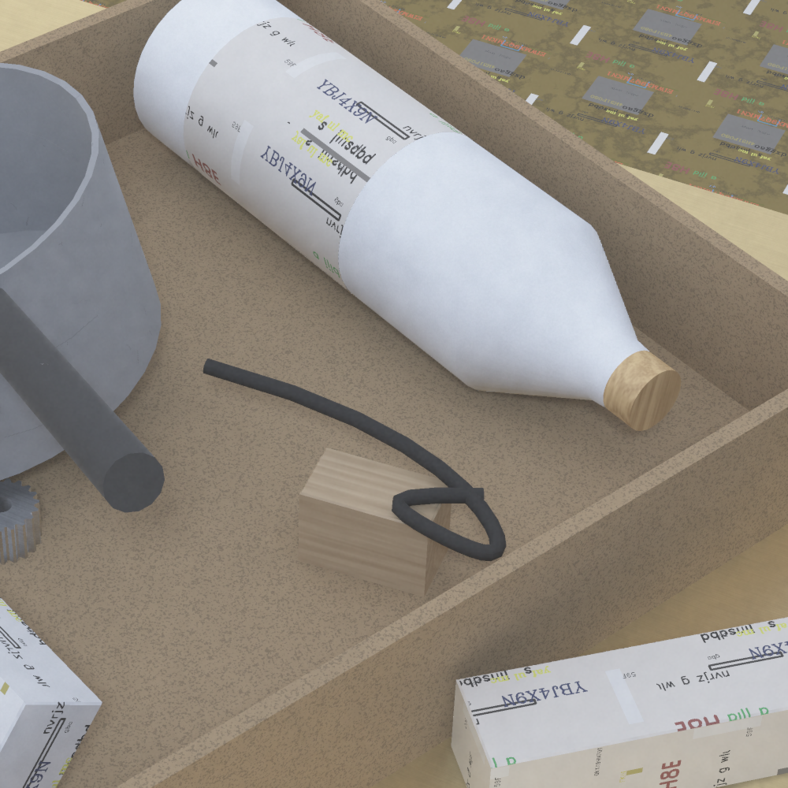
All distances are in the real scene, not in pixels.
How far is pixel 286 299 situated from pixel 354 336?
0.040 metres

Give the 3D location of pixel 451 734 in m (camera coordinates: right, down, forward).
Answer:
(0.022, 0.132, 0.982)

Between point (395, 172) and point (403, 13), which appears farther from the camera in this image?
point (403, 13)

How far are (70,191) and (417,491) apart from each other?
22.8 cm

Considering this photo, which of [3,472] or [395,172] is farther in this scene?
[395,172]

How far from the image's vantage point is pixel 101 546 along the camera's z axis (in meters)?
1.048

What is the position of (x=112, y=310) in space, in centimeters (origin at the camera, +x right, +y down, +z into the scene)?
(-11.5, -3.4, 103.8)

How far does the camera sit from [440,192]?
1095 millimetres

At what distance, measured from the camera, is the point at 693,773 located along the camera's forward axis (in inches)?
37.67

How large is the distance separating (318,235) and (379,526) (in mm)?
173

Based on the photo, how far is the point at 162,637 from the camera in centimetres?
101.1

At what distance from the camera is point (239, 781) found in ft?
2.945

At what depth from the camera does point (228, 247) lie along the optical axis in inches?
47.19

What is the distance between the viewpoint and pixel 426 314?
1.090 meters

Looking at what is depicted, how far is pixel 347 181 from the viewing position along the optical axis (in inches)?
43.97

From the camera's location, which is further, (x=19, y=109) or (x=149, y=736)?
(x=19, y=109)

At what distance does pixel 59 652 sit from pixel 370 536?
13.2cm
